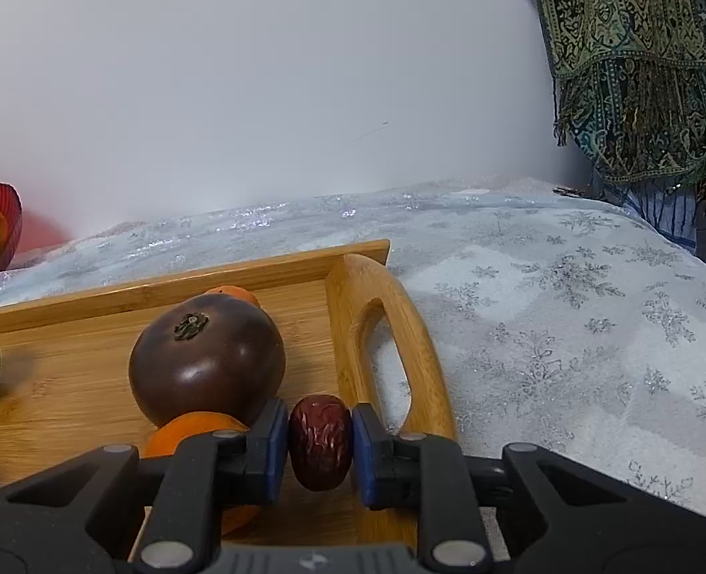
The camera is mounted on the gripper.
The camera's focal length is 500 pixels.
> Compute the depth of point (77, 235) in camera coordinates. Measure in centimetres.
63.3 centimetres
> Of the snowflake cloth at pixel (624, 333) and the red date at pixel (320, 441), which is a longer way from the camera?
the snowflake cloth
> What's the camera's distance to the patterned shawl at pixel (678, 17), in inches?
18.4 inches
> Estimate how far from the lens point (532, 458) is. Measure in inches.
3.4 inches
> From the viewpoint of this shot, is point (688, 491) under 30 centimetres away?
yes
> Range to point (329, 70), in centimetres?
58.4 centimetres
